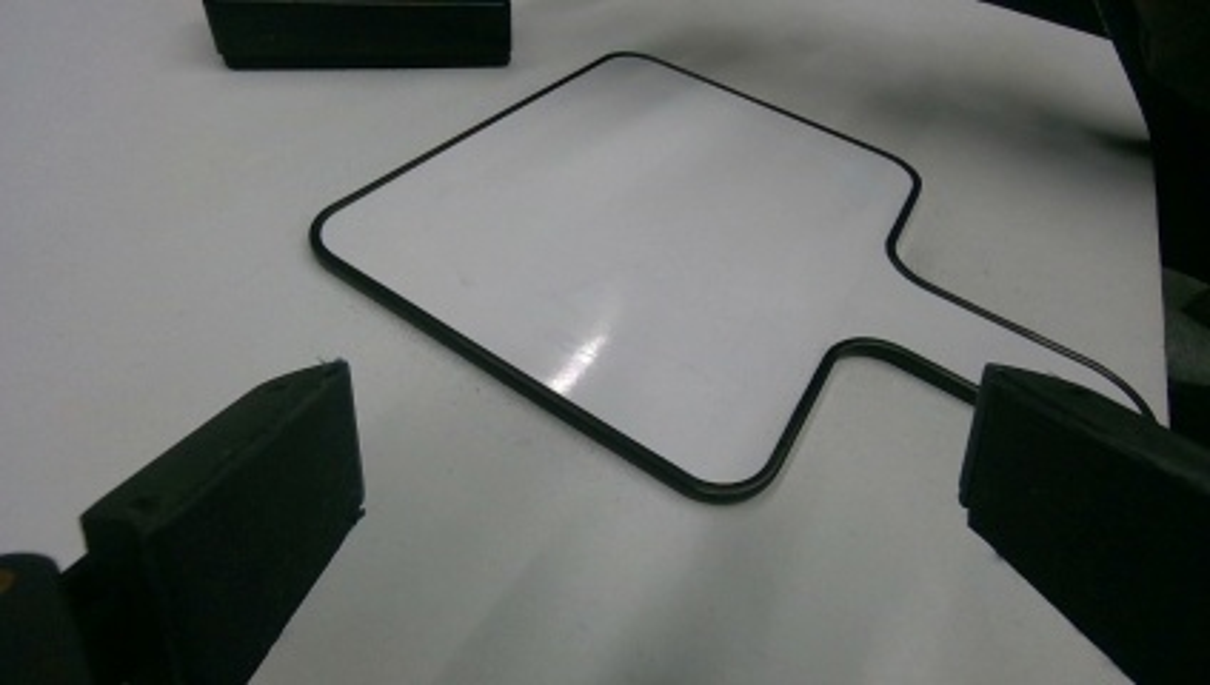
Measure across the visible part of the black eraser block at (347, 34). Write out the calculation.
Physical size ≈ 12.2 cm
Opposite edges: (215, 34), (509, 34)
Size in pixels = 509 − 215 = 294 px
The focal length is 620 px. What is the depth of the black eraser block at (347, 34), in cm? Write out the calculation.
Depth = focal length × physical size ÷ size in pixels = 620 × 12.2 ÷ 294 = 25.7 cm
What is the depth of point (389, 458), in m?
0.151
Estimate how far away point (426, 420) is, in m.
0.159
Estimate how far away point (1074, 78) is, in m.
0.379
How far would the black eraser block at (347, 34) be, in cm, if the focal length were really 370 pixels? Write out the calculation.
Depth = focal length × physical size ÷ size in pixels = 370 × 12.2 ÷ 294 = 15.4 cm
